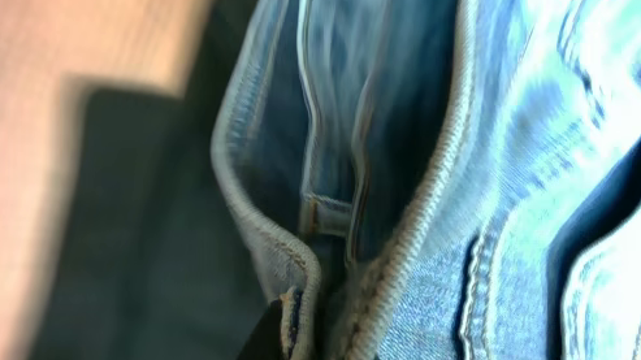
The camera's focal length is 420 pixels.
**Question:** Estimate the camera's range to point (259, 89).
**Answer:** I'd estimate 19.3 cm.

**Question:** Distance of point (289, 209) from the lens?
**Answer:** 19.0 cm, roughly.

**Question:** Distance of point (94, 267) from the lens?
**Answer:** About 21.1 cm.

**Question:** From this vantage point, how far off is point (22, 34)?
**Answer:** Looks like 21.4 cm.

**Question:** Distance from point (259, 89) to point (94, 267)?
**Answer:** Straight line: 12.4 cm.

